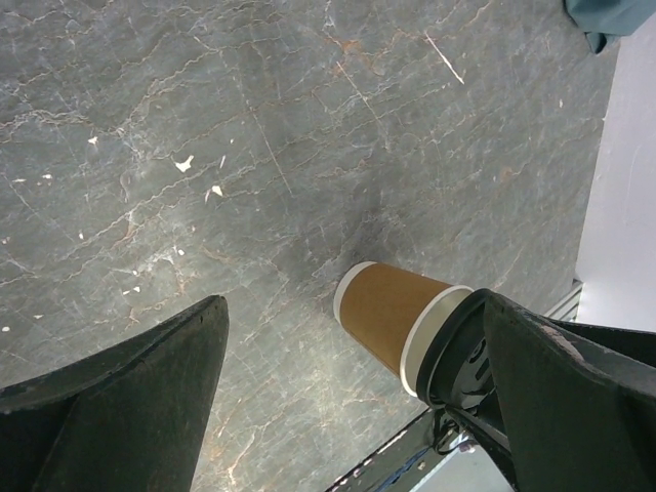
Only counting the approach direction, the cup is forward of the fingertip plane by 0.085 m.
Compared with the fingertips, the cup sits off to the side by 0.028 m to the right.
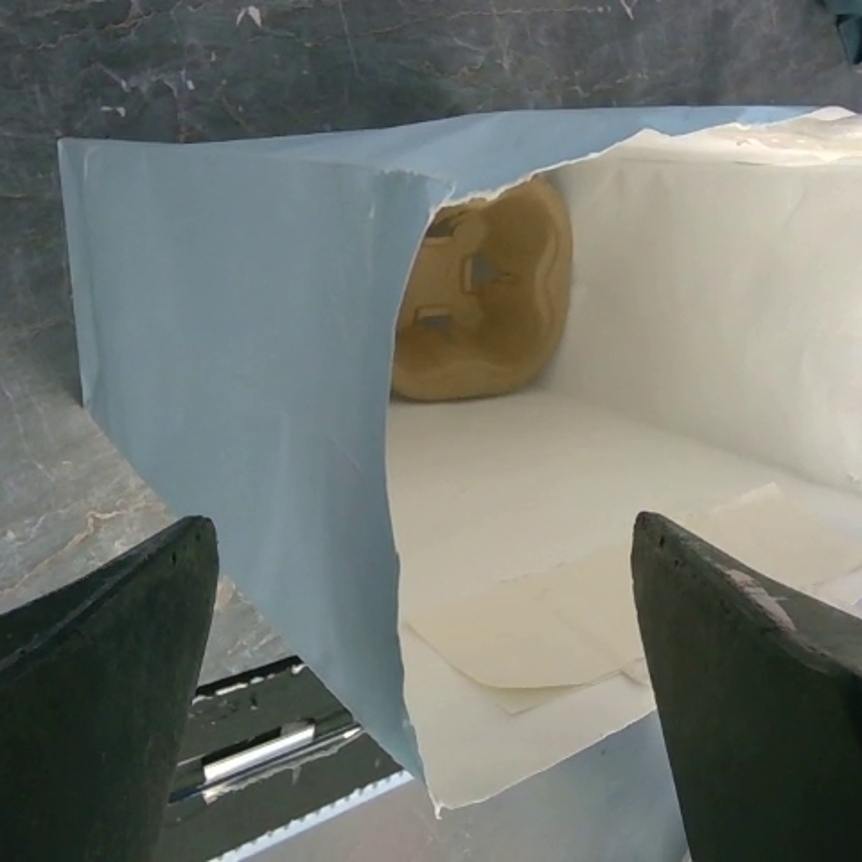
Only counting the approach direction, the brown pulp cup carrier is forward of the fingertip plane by 0.232 m.
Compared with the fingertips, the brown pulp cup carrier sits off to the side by 0.033 m to the right.
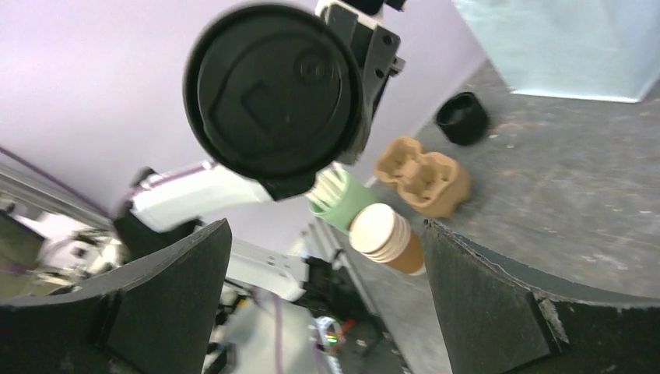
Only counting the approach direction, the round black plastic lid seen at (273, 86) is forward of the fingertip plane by 0.051 m.
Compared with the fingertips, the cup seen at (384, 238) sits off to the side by 0.087 m to the right.
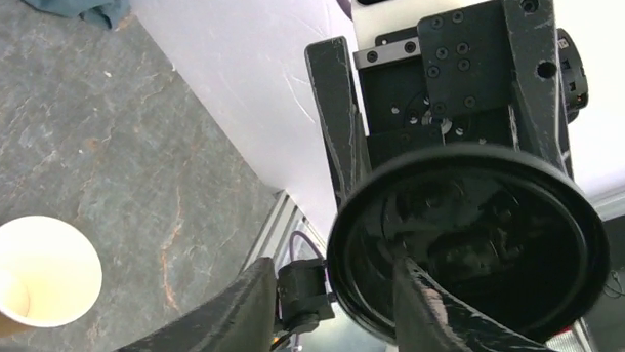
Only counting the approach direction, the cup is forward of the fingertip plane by 0.105 m.
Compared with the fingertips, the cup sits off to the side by 0.258 m to the left.
